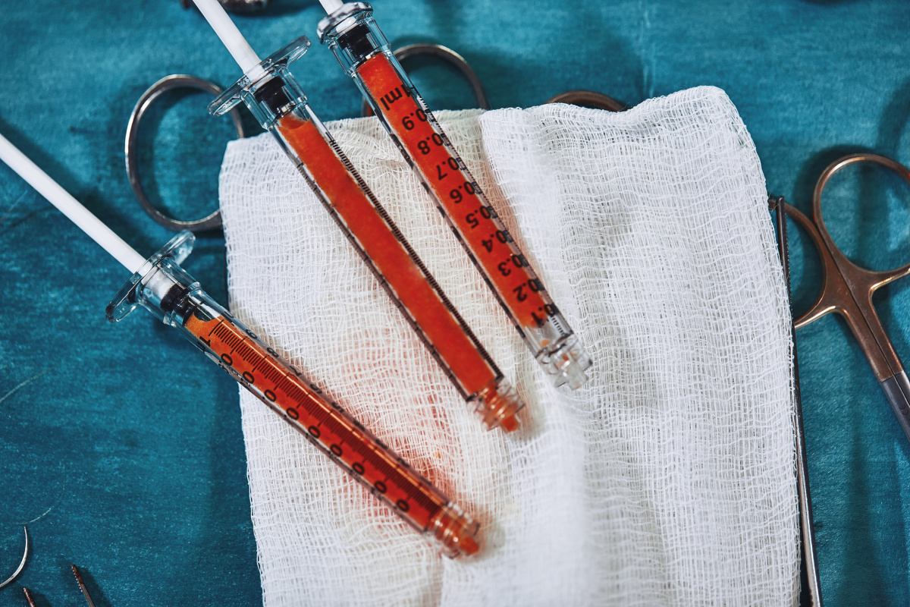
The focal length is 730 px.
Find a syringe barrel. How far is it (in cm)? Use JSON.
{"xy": [376, 237], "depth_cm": 14.0}
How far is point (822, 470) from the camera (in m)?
0.165
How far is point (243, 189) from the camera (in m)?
0.156
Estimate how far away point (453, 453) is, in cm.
14.5
